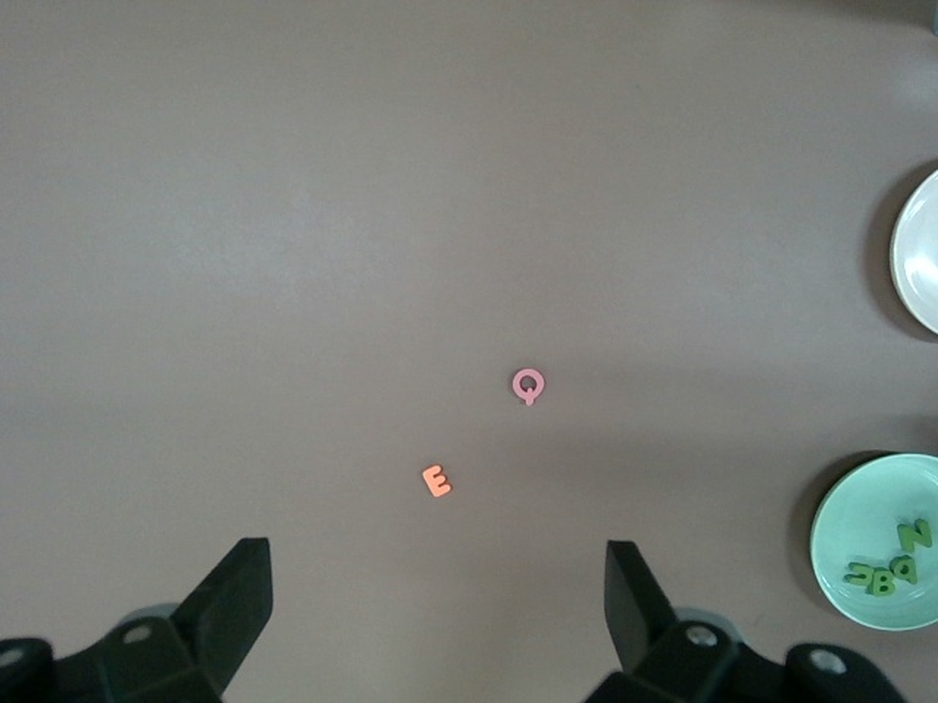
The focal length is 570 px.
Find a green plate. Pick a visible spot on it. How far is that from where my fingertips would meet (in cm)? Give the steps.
Where the fingertips would meet: at (438, 572), depth: about 16.4 cm
Green plate: at (887, 494), depth: about 62.7 cm
Ahead = object depth - fingertip depth = 62.7 - 16.4 = 46.3 cm
Right of the fingertips: about 47.2 cm
Down from the fingertips: about 9.0 cm
Distance = sqrt(ahead^2 + right^2 + down^2) = sqrt(46.3^2 + 47.2^2 + 9.0^2) = 66.7 cm
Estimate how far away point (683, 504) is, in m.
0.628
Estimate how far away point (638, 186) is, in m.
0.594
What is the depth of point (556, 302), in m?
0.604
